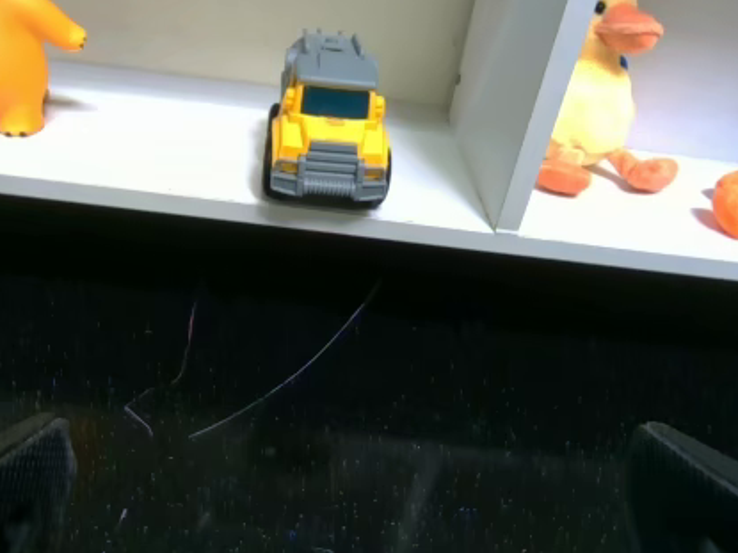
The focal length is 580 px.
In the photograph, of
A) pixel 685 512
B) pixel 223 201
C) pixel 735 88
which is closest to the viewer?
pixel 685 512

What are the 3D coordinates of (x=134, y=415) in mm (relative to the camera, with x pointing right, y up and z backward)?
(-118, -70, -279)

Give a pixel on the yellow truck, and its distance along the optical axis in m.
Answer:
(329, 120), 0.270 m

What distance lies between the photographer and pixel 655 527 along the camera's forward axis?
0.093 m

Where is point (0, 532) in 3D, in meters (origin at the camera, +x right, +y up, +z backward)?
(-0.052, -0.037, -0.077)

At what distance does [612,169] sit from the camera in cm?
39.7

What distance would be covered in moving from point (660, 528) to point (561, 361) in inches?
11.46

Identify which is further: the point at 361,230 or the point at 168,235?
the point at 168,235

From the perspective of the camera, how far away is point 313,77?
260 mm

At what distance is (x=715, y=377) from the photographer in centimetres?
38.4

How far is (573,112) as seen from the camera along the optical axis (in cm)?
35.4

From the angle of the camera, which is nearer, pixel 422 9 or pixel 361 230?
pixel 361 230

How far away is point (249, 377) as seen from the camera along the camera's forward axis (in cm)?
31.5

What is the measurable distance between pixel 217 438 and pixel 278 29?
0.991ft

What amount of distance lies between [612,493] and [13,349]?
12.69 inches

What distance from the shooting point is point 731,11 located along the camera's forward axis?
38.9cm

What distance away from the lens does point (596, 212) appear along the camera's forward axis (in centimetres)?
34.0

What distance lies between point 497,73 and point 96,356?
276 mm
